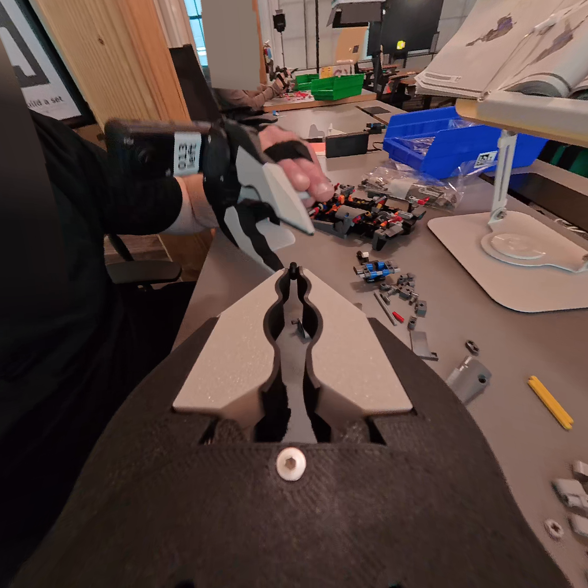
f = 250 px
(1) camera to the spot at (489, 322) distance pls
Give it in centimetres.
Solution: around 27.5 cm
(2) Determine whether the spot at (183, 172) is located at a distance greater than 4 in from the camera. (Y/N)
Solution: Y
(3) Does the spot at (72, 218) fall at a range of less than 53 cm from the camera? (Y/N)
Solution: Y
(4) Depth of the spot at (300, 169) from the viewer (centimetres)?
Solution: around 21.9 cm
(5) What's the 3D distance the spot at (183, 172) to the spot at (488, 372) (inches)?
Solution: around 13.6 in
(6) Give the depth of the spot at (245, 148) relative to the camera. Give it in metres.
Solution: around 0.199 m
